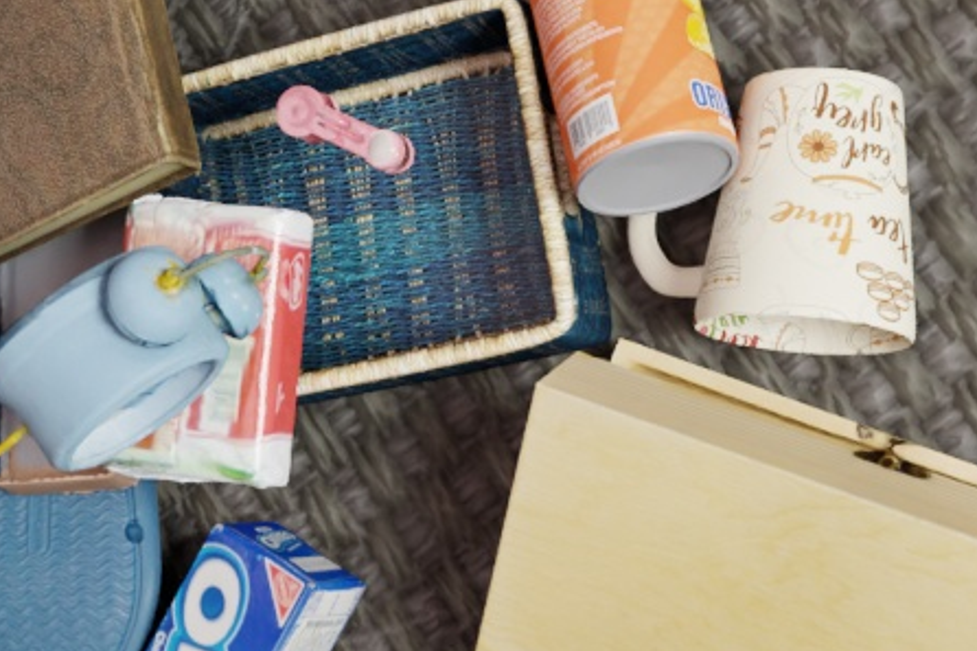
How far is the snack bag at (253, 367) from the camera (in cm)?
81.9
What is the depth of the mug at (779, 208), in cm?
78.6
